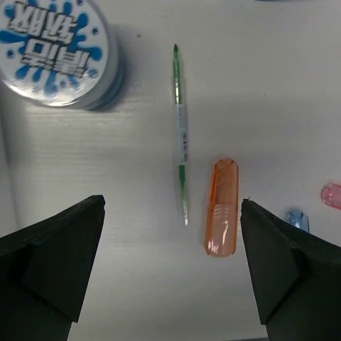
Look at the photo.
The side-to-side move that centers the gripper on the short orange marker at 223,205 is 40 millimeters right.
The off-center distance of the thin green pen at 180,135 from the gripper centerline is 4 millimeters right.
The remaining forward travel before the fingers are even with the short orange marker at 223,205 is 45 millimeters.
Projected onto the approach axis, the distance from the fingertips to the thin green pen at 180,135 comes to 85 millimeters.
